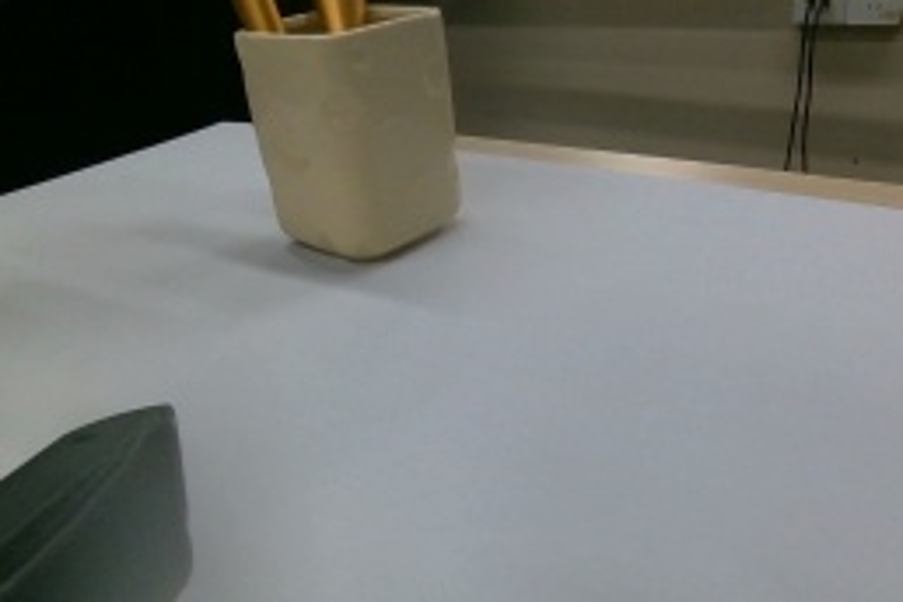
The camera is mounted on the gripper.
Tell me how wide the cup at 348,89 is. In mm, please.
97 millimeters

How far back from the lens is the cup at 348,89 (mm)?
336 millimeters

